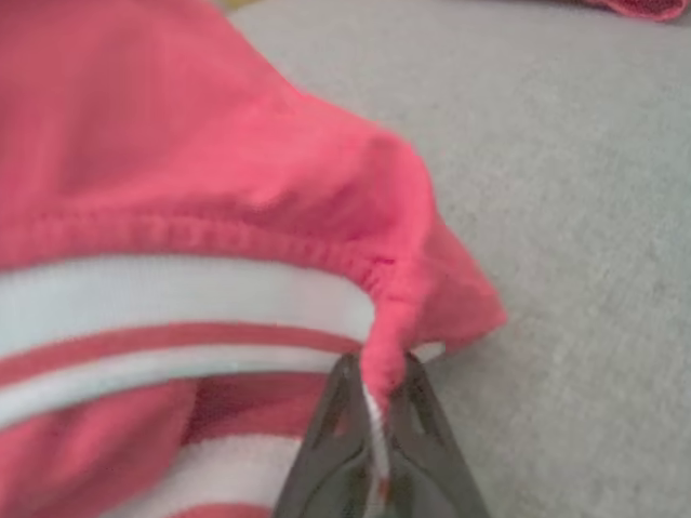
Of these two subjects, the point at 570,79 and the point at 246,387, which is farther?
the point at 570,79

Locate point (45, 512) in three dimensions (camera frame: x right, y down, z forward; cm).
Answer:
(-4.3, 3.6, 7.3)

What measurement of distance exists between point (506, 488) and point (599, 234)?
0.085 metres

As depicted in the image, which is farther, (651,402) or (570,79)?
(570,79)

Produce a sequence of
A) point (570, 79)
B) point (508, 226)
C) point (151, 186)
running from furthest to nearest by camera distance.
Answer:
point (570, 79)
point (508, 226)
point (151, 186)

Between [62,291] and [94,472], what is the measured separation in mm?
27

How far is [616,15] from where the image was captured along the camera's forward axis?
1.005 ft

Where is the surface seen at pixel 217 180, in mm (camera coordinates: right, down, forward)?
(-22, -13, 94)

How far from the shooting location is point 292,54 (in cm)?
26.2

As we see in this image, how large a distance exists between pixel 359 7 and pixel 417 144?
7.38 inches

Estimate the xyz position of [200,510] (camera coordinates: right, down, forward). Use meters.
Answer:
(-0.023, 0.040, 0.080)

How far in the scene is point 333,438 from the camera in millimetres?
76

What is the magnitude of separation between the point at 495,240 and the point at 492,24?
19.5 centimetres

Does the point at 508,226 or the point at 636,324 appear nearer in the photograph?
the point at 636,324

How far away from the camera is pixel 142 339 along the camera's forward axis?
0.081 metres

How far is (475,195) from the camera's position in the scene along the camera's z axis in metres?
0.160

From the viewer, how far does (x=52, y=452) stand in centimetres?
7.2

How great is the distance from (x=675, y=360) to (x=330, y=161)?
0.089 metres

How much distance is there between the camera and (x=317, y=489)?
0.067m

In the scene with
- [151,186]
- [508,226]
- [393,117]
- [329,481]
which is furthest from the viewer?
[393,117]

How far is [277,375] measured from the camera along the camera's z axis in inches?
3.69

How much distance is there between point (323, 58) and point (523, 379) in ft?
0.631

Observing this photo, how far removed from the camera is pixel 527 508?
0.286 feet
